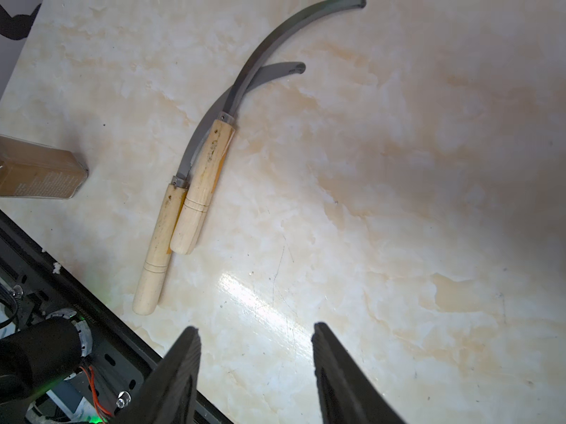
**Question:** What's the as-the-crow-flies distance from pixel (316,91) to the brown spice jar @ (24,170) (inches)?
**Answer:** About 10.8 in

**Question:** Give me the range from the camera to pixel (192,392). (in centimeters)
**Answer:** About 8.9 cm

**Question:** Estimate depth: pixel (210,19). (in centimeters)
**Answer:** About 24.6 cm

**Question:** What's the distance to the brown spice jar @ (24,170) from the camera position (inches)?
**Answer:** About 7.3 in

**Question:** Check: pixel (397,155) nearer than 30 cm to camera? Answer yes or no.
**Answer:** Yes

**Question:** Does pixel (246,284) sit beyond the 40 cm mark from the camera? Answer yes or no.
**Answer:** No

